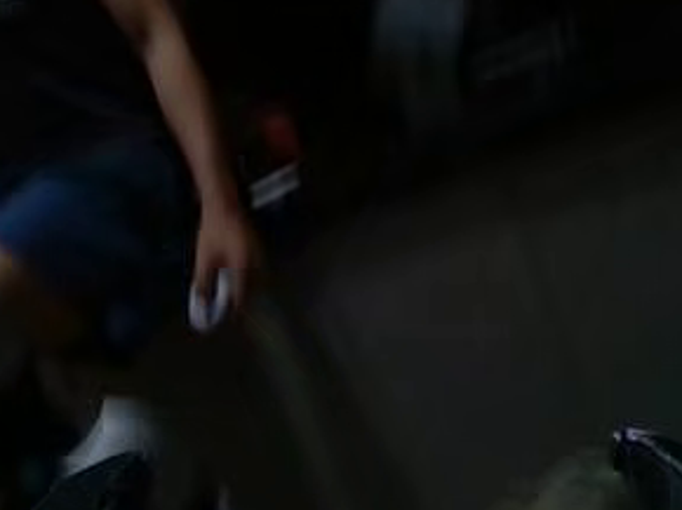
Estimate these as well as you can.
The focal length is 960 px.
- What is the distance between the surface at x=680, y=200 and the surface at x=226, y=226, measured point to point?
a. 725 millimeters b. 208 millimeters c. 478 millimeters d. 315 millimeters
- c.
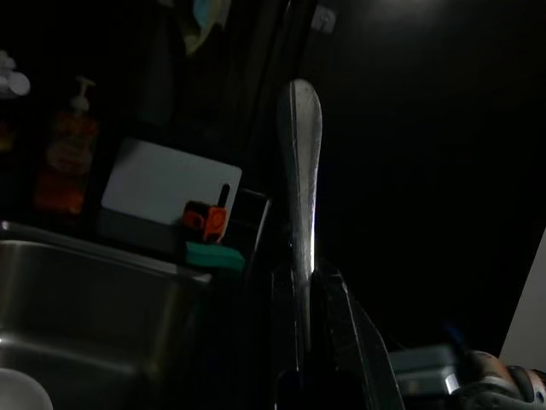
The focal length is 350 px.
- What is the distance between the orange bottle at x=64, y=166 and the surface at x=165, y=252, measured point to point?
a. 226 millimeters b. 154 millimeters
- a.
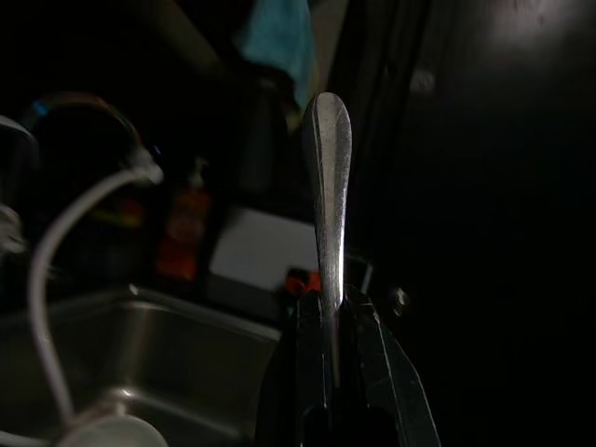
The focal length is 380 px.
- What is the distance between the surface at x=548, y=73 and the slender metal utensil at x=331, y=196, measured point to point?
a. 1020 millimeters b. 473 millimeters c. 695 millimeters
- a.
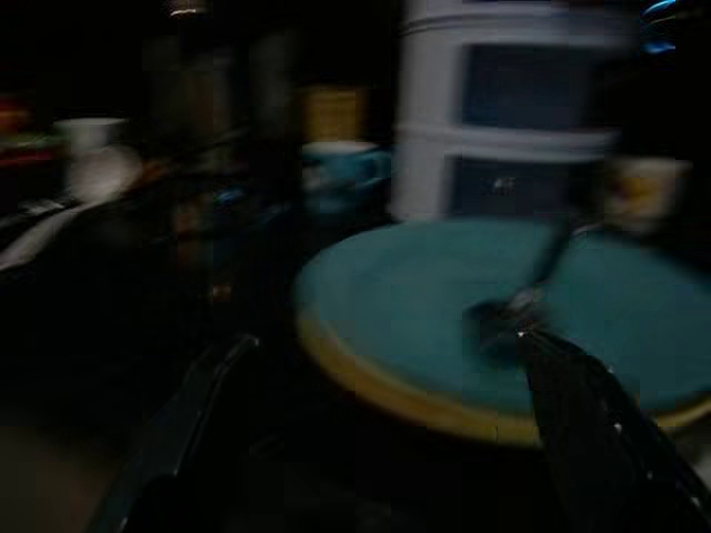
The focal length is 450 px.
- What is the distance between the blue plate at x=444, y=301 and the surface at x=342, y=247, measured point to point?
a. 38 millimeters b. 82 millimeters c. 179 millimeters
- b.
